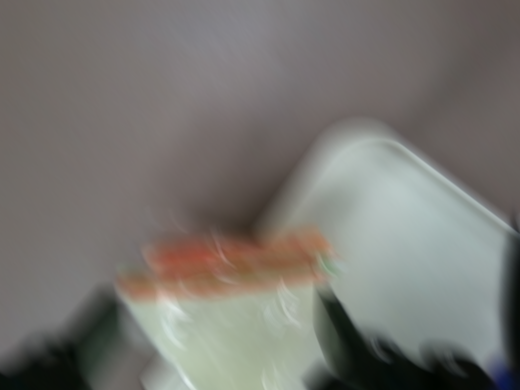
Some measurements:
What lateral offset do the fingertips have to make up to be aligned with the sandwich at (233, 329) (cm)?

Right: 0.4 cm

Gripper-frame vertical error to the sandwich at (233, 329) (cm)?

Down: 2.5 cm

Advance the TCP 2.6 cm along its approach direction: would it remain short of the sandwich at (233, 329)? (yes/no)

No

